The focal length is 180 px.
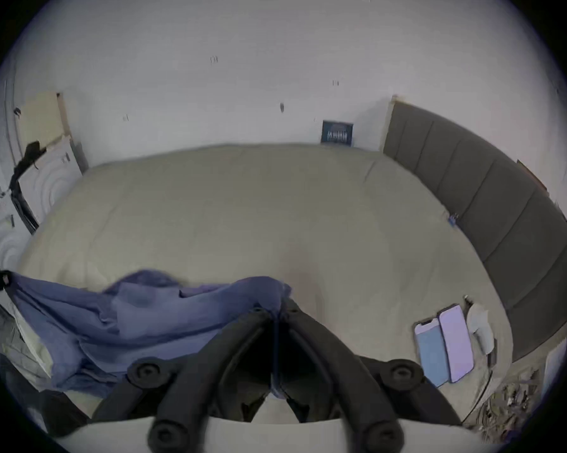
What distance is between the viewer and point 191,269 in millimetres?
344

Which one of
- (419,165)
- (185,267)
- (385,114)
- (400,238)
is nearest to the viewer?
(185,267)

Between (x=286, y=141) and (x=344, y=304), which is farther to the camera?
(x=286, y=141)

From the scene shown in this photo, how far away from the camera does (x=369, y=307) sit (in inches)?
11.34

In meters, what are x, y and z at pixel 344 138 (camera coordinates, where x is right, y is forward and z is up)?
(0.349, 0.910, 0.501)

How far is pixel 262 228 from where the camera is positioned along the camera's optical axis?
17.05 inches

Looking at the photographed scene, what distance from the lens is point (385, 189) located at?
21.40 inches

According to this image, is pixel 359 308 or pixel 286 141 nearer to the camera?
pixel 359 308

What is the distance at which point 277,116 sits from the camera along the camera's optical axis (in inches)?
32.42

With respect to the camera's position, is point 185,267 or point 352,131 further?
point 352,131

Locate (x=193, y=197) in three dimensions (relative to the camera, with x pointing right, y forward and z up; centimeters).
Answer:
(-29.3, 53.5, 9.3)

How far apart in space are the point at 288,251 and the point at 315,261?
61 mm

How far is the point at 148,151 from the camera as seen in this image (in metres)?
0.851

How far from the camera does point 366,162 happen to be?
28.24 inches

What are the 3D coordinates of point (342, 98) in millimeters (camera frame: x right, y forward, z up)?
(319, 759, 675)

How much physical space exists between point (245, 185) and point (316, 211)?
0.853ft

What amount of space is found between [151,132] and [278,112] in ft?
2.483

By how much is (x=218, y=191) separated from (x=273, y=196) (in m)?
0.189

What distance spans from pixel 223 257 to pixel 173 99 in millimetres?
927

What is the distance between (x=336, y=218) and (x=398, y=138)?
622 millimetres

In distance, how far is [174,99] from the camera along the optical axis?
68.0cm

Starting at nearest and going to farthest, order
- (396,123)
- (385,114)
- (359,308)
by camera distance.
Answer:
1. (359,308)
2. (396,123)
3. (385,114)

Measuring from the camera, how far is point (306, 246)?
15.43 inches
